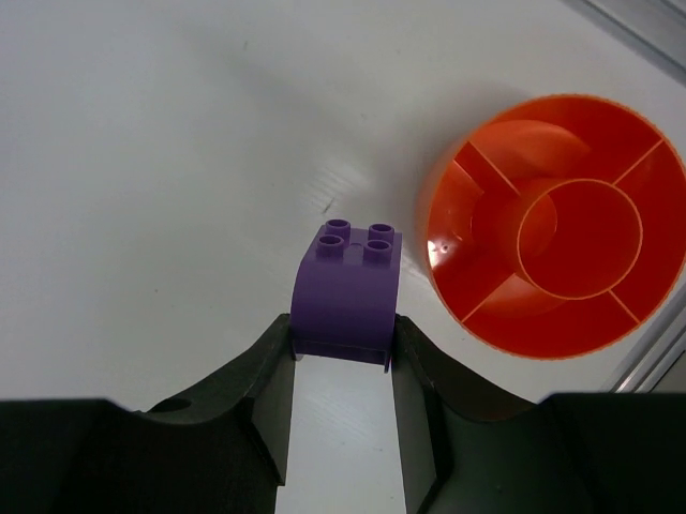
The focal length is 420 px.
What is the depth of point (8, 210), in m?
0.34
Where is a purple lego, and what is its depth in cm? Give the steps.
Pixel: (348, 273)
Opposite edges: (295, 286), (395, 297)
Apparent size = √((395 - 295)² + (297 - 286)²) = 101 px
Real size ≈ 3.1 cm
Depth = focal length · real size / apparent size = 420 · 3.1 / 101 = 12.9 cm
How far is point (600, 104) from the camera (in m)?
0.22
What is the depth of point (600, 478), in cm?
3.2
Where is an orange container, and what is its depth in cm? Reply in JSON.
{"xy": [551, 214], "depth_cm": 29.6}
